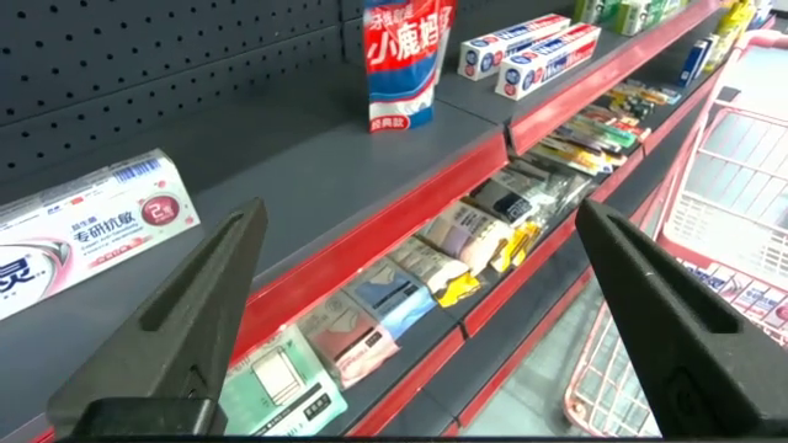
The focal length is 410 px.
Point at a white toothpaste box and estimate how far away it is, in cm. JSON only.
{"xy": [80, 227], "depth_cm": 30.4}
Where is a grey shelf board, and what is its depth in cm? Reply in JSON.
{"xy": [280, 147], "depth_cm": 45.4}
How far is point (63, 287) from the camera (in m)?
0.318
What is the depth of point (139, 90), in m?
0.472
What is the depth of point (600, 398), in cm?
115.1
